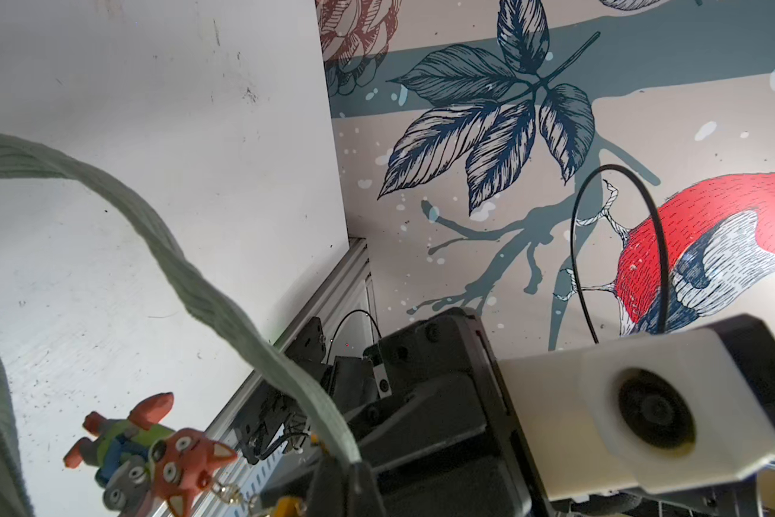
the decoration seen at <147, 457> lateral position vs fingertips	66 mm left.
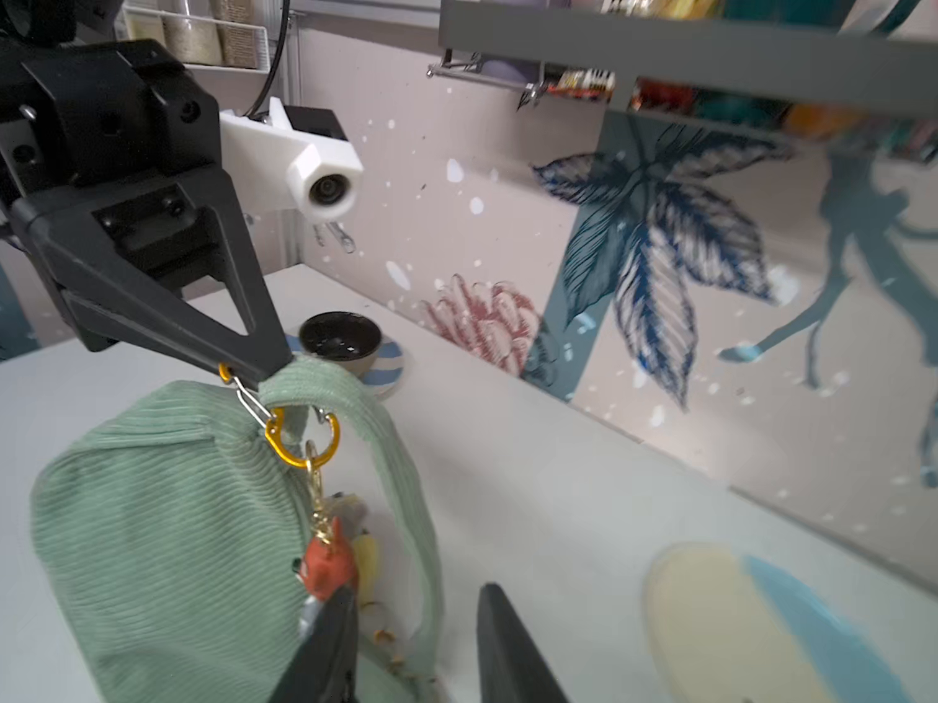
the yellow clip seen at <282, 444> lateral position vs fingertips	46 mm left.
